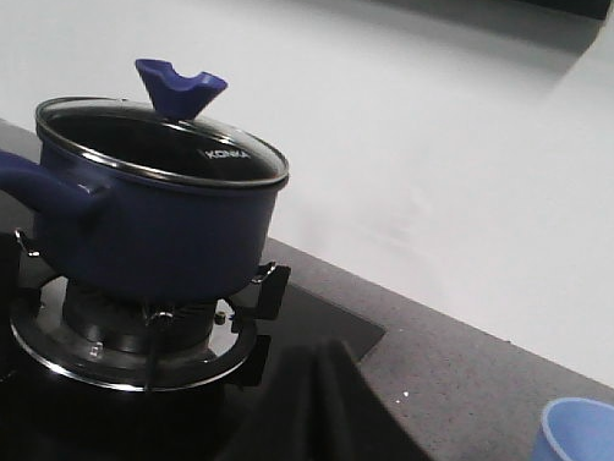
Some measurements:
(1) Say which is more distant from the camera: pixel x=235, y=206 or pixel x=384, y=60.
Solution: Pixel x=384, y=60.
(2) Quick one: depth of pixel x=54, y=287?
Solution: 45.5 centimetres.
(3) Estimate the camera's range to pixel x=396, y=71.
Solution: 60.1 centimetres.
(4) What distance separates pixel x=588, y=241 from the camera?
Solution: 56.2 centimetres.
(5) Pixel x=70, y=404 is it farther from camera than pixel x=453, y=115?
Solution: No.
(6) Tell me the distance between pixel x=235, y=206 and pixel x=70, y=404.
Solution: 15.5 centimetres.
